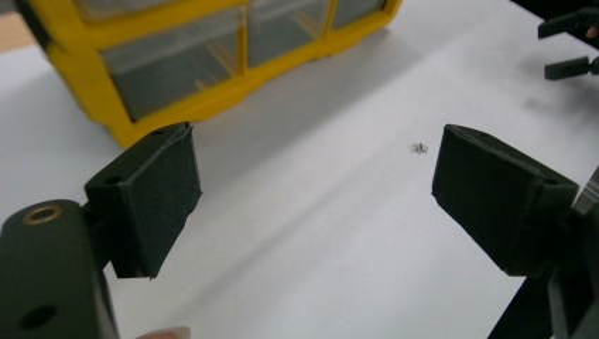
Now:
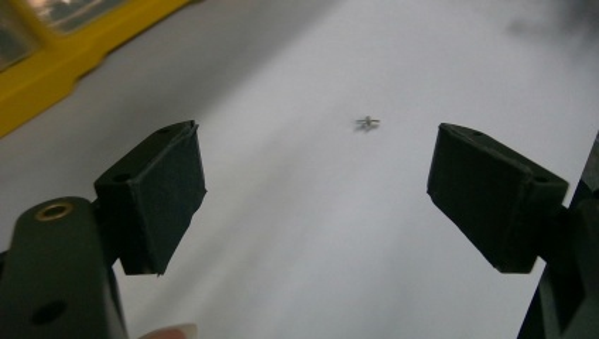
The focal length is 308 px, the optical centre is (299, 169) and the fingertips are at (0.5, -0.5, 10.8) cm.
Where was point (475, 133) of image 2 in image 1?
[481, 134]
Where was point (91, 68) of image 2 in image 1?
[254, 90]
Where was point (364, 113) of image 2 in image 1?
[418, 140]
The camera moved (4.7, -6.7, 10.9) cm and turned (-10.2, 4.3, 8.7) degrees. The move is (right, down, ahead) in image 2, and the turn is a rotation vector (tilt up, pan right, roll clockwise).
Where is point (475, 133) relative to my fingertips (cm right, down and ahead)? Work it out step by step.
In image 1: (481, 134)
Lens distortion: small
Corrected for the turn = (481, 134) rotated by (10.2, -4.3, -8.7) degrees = (447, 53)
Disparity in y = 53 - 133 = -80 px
Pixels from centre = 53 - 169 = -116 px
Depth = (focal length * move down - pixels from centre * move ahead) / disparity = (308 * (-6.7) - (-116) * 10.9) / (-80) = (-2063.6 - (-1264.4)) / (-80) = -799.2 / (-80) = 10.0 cm
Right of the camera = (x - centre x) * depth / focal length = (475 - 299) * 10.0 / 308 = 5.7 cm
Down from the camera = (y - centre y) * depth / focal length = (133 - 169) * 10.0 / 308 = -1.2 cm
Offset = (right, down, depth) - fingertips = (5.7, -1.2, 10.0) - (0.5, -0.5, 10.8) = (5.2, -0.7, -0.8) cm
Would closing now pinch that exact spot? no
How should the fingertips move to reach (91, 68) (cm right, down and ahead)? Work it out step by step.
In image 1: (254, 90)
Lens distortion: small
Corrected for the turn = (254, 90) rotated by (10.2, -4.3, -8.7) degrees = (210, 37)
Disparity in x = 210 - 91 = 119 px
Pixels from centre = 210 - 299 = -89 px
Depth = (focal length * move right - pixels from centre * move ahead) / disparity = (308 * 4.7 - (-89) * 10.9) / 119 = (1447.6 - (-970.1)) / 119 = 2417.7 / 119 = 20.3 cm
Right of the camera ~ -13.9 cm
Down from the camera ~ -6.8 cm
Offset = (right, down, depth) - fingertips = (-13.9, -6.8, 20.3) - (0.5, -0.5, 10.8) = (-14.4, -6.3, 9.5) cm
Would closing now pinch that exact spot? no
